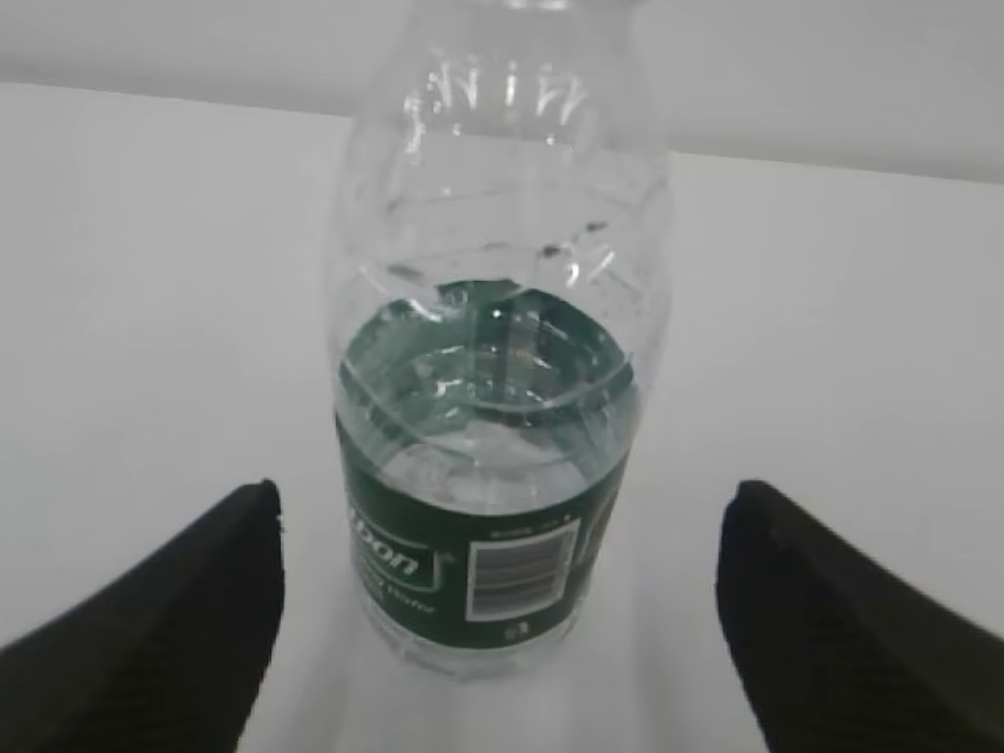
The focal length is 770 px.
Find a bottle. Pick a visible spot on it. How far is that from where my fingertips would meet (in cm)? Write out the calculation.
Where the fingertips would meet: at (498, 509), depth ≈ 12.1 cm
Bottle: at (524, 85), depth ≈ 36.2 cm
Forward = object depth − fingertip depth = 36.2 − 12.1 = 24.1 cm
Right of the fingertips ≈ 1.0 cm
Down from the fingertips ≈ -14.9 cm
Distance = √(forward² + right² + down²) = √(24.1² + 1.0² + (-14.9)²) = 28.4 cm
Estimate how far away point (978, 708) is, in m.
0.064
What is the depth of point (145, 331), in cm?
26.1
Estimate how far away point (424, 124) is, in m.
0.374
